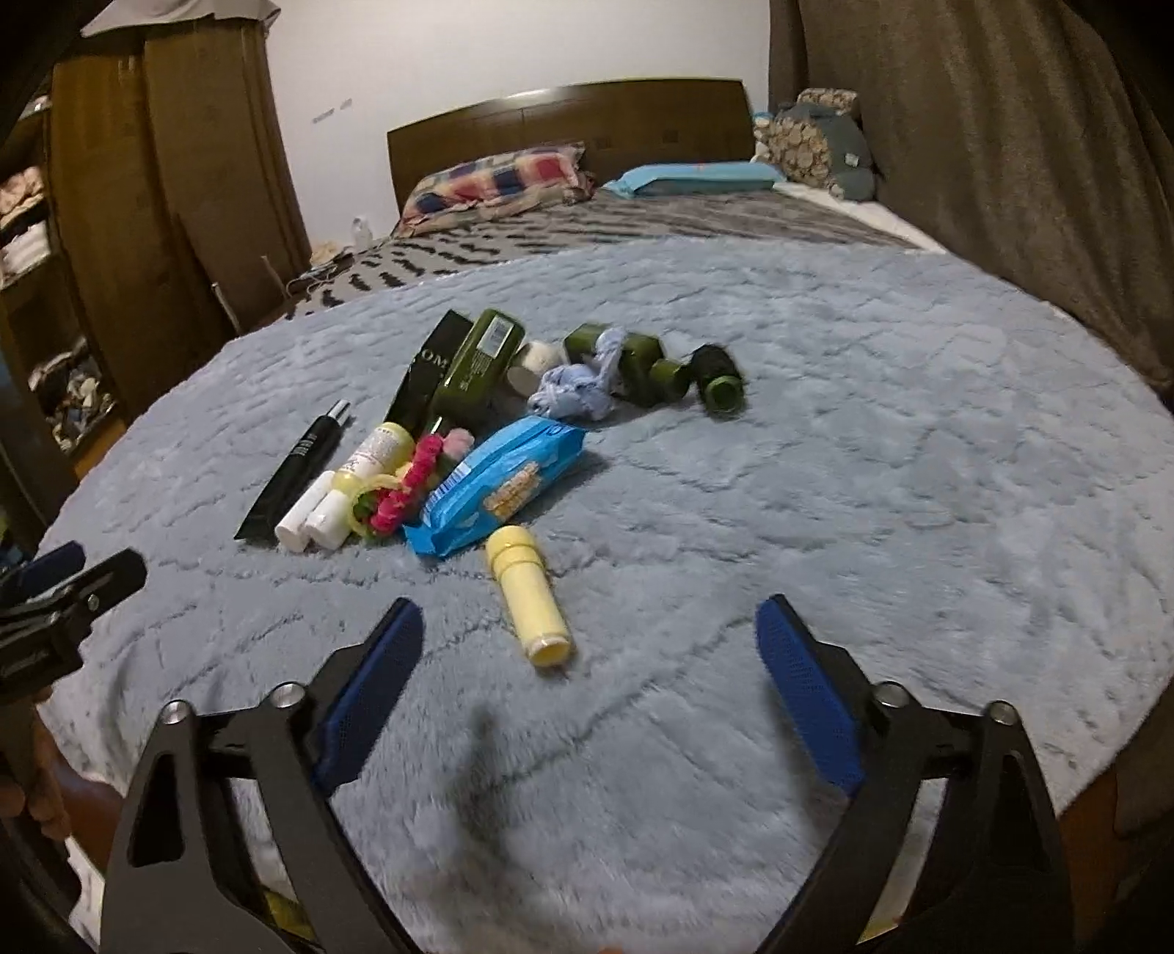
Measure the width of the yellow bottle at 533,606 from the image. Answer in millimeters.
Just about 17 millimeters.
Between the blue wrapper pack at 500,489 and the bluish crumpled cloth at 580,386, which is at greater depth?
The bluish crumpled cloth, I'd say.
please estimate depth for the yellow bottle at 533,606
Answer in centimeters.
That's 14.6 centimeters.
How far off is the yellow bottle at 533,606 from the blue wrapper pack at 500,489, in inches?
Approximately 2.4 inches.
